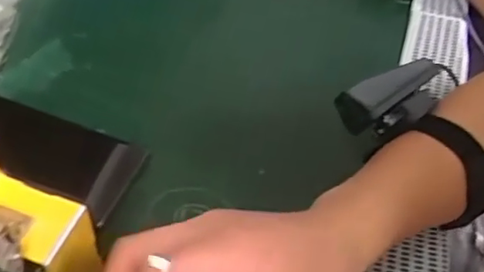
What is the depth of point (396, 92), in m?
0.37
